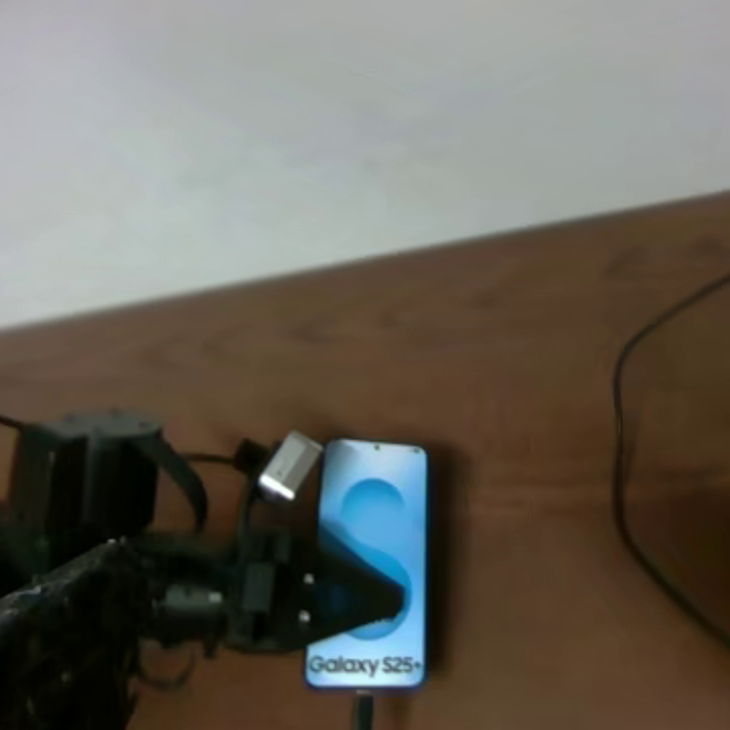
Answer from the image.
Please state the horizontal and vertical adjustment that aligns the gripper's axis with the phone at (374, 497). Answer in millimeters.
Move the gripper 56 mm to the left and 190 mm down.
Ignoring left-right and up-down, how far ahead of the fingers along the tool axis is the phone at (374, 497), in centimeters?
About 28.5 cm along the axis.
